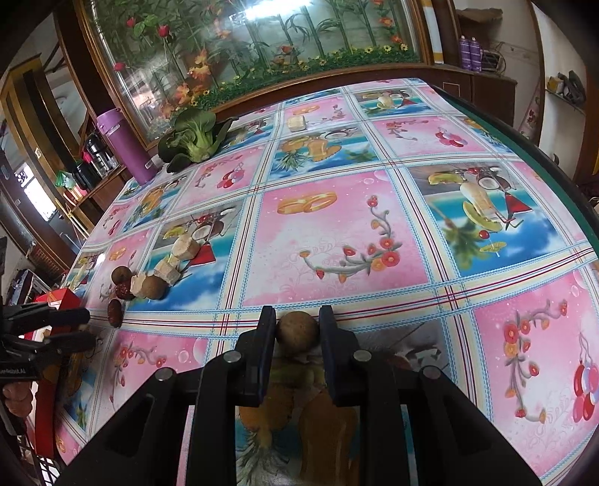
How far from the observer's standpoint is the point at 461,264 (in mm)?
120

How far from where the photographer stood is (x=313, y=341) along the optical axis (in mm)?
112

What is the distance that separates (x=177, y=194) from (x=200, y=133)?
0.403 feet

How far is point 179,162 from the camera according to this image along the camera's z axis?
377mm

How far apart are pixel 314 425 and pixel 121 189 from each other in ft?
5.47

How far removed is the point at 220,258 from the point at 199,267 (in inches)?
0.85

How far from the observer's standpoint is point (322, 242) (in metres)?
0.17

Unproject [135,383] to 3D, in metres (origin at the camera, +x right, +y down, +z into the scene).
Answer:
(-0.127, 0.103, 0.127)

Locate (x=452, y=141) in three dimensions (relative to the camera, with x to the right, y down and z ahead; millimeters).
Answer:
(189, -136, 210)

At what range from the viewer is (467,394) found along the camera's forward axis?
0.07 m

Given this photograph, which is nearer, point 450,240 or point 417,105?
point 450,240

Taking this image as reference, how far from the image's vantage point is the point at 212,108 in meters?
1.03

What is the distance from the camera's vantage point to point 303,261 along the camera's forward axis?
160 mm

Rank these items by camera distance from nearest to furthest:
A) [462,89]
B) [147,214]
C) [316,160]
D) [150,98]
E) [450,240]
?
[450,240], [316,160], [147,214], [462,89], [150,98]

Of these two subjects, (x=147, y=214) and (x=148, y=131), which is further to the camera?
(x=148, y=131)

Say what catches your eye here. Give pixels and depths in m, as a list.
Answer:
- bench [330, 239]: 0.166 m
- brown round fruit [297, 332]: 0.110 m

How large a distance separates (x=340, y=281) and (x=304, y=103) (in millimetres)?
411

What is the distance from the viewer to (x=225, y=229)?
8.32 inches
